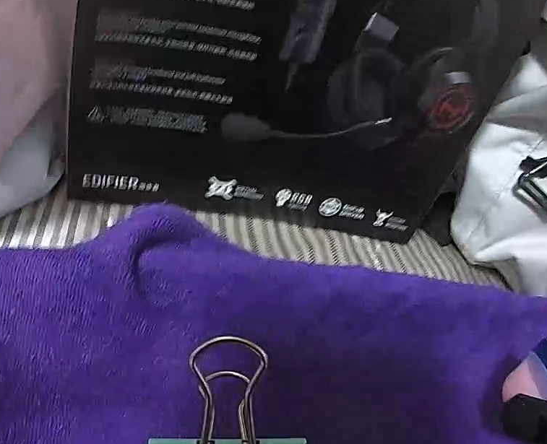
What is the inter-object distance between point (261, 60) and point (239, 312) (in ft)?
0.36

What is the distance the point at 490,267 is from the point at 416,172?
0.11m

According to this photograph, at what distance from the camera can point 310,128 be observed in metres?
0.22

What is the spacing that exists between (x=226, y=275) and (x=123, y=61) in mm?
105

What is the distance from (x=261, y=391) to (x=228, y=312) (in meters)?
0.03

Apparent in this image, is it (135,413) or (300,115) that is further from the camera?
(300,115)

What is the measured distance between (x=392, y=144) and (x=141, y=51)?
131mm

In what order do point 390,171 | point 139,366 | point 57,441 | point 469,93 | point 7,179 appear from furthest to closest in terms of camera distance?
point 390,171 > point 469,93 > point 7,179 > point 139,366 > point 57,441

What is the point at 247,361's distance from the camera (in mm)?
158

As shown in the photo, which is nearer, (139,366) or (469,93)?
(139,366)

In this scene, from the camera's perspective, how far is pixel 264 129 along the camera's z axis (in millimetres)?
214

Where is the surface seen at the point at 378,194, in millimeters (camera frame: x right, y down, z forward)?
(60, -18, 251)

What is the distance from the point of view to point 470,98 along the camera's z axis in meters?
0.22

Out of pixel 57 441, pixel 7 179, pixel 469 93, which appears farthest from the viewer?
pixel 469 93

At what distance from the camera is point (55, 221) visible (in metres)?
0.20

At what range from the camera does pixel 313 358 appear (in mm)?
174

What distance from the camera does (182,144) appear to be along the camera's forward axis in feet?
0.69

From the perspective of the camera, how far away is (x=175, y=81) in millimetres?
190

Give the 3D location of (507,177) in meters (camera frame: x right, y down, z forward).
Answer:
(0.143, -0.036, 0.248)

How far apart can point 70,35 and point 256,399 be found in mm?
175

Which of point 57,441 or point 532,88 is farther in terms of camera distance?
point 532,88

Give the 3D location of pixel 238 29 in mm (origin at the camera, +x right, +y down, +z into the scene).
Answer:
(-12, -84, 180)

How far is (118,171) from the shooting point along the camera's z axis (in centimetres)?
21.3
